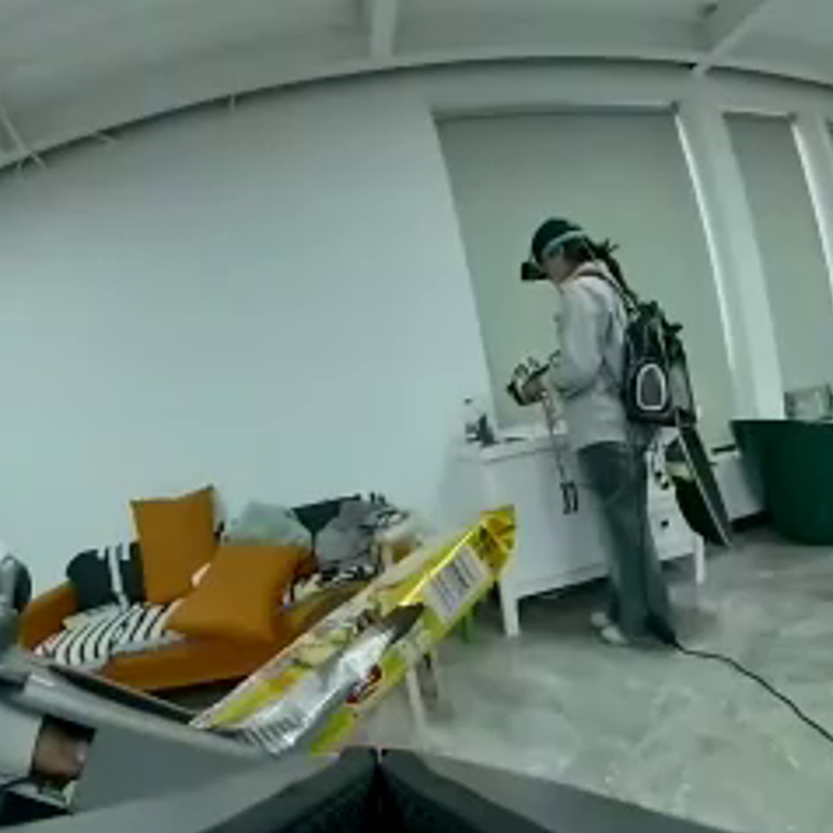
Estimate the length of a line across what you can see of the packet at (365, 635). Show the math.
Physical size ≈ 4.2 cm
Edge pixels: (343, 606), (403, 683)
Apparent size = sqrt((403 - 343)^2 + (683 - 606)^2) = 98 px
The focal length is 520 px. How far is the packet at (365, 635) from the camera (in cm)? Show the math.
Depth = focal length * physical size / apparent size = 520 * 4.2 / 98 = 22.3 cm
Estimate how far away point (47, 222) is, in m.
2.217
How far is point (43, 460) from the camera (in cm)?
234.2
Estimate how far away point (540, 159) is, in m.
2.437
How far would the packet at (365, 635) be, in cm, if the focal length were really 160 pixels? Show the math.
Depth = focal length * physical size / apparent size = 160 * 4.2 / 98 = 6.9 cm
